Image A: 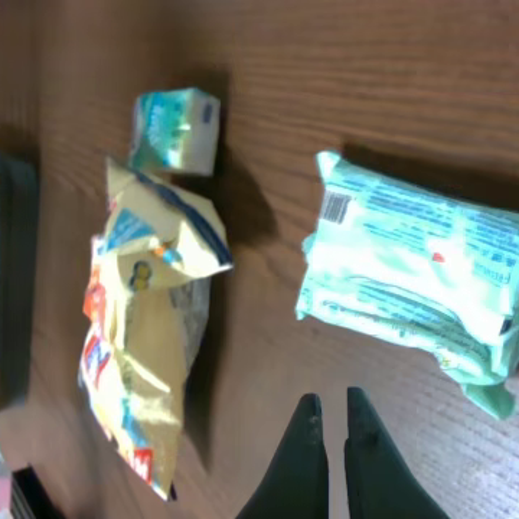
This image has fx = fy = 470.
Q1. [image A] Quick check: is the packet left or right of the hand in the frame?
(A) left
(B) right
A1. (B) right

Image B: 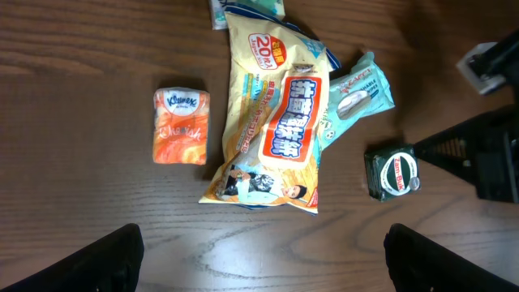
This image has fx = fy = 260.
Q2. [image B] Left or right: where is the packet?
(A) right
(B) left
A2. (B) left

